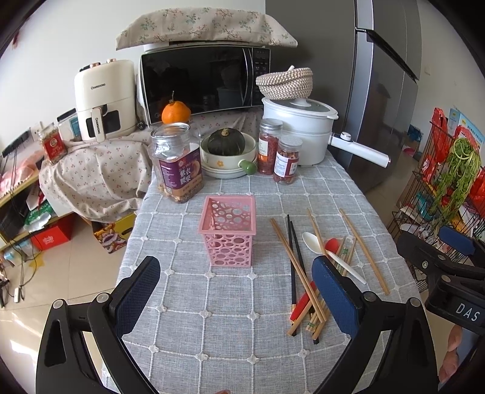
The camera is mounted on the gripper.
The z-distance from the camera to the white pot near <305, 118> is 430 mm.
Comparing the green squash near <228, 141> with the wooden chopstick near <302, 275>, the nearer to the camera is the wooden chopstick.
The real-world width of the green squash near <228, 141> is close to 99 mm.
